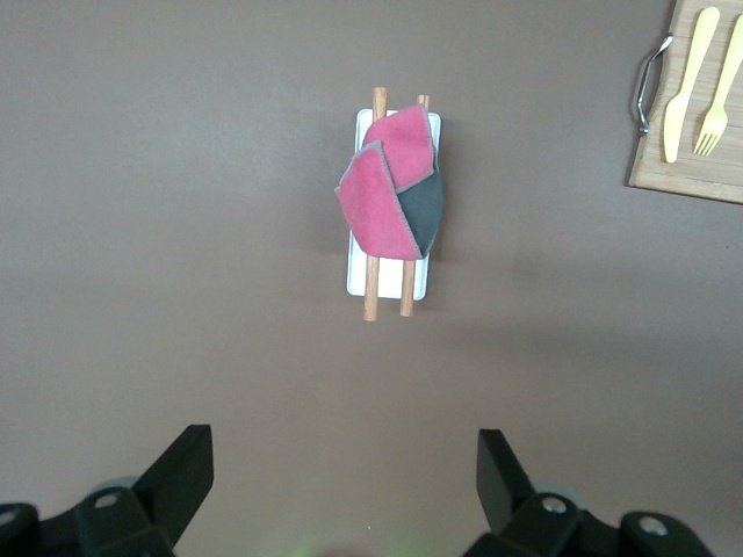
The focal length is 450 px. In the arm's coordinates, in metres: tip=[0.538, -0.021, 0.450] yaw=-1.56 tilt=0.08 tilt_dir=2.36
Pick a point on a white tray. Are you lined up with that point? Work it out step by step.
White tray: at (388, 287)
Where the gripper would land: (387, 283)
Error right in the picture ≈ 0.001 m
Error up in the picture ≈ -0.006 m
Picture right, in the arm's axes = (cos(yaw), sin(yaw)) = (cos(-1.56), sin(-1.56)) = (0.011, -1.000)
Picture up, in the arm's axes = (-sin(yaw), cos(yaw)) = (1.000, 0.011)
Move = error right × picture right + error up × picture up = 0.001 × (0.011, -1.000) + (-0.006) × (1.000, 0.011) = (-0.006, -0.001) m
New position = tip + move = (0.538, -0.021) + (-0.006, -0.001) = (0.532, -0.022) m
Distance to move = √((-0.006)² + (-0.001)²) = 0.006 m
Lined up (within 0.02 m)? 0.006 < 0.02, so yes
